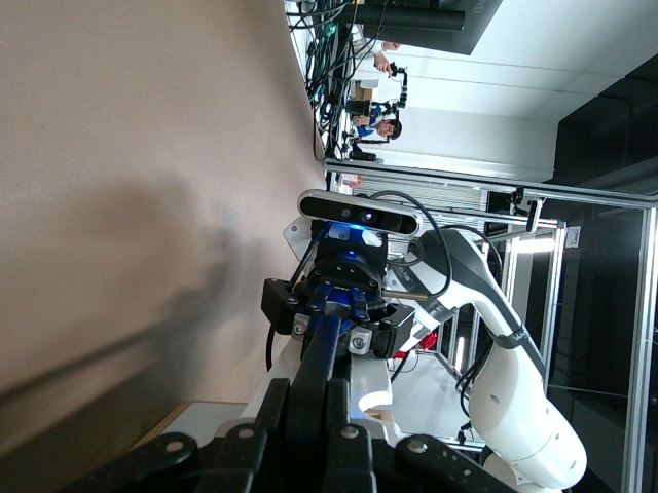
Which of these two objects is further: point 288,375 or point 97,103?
point 97,103

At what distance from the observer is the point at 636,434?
1.412 metres

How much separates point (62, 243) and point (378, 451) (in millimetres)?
214

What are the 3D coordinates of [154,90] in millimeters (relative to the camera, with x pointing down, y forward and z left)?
(-124, 306, 137)

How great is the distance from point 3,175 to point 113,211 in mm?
84

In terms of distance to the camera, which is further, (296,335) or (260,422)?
(296,335)

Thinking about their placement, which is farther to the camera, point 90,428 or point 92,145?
point 90,428

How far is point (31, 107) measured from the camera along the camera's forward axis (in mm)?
200

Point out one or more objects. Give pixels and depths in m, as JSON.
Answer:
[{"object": "handle", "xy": [326, 344], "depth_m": 0.178}]

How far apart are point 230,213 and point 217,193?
0.189 feet

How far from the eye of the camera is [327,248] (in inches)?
13.17

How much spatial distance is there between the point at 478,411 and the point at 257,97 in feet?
1.876

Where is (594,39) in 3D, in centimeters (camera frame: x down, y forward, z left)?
(-185.9, 347.0, -230.4)

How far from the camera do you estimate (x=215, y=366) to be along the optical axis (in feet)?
1.688

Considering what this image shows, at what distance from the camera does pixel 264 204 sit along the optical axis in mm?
666

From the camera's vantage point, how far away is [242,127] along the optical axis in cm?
51.4

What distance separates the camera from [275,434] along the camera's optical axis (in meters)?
0.125

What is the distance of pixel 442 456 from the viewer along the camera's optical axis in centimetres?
10.5
